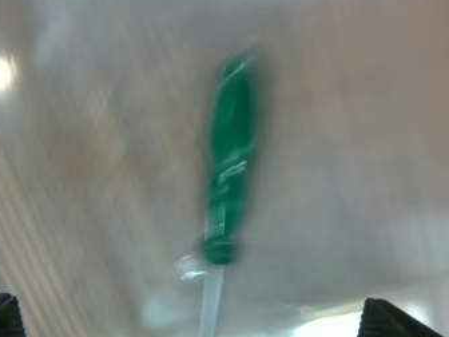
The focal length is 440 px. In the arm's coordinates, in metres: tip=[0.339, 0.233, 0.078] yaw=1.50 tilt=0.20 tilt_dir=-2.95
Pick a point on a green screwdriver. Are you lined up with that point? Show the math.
Green screwdriver: at (234, 119)
Spot straight below the gripper: (201, 194)
Error right in the picture: about 0.013 m
Error up in the picture: about 0.031 m
Picture right, in the arm's axes = (cos(yaw), sin(yaw)) = (cos(1.50), sin(1.50)) = (0.071, 0.997)
Picture up, in the arm's axes = (-sin(yaw), cos(yaw)) = (-0.997, 0.071)
Move = error right * picture right + error up * picture up = 0.013 * (0.071, 0.997) + 0.031 * (-0.997, 0.071) = (-0.030, 0.015) m
New position = tip + move = (0.339, 0.233) + (-0.030, 0.015) = (0.309, 0.248) m
Distance to move = sqrt((-0.030)^2 + 0.015^2) = 0.034 m
Lined up (within 0.02 m)? 0.034 >= 0.02, so no
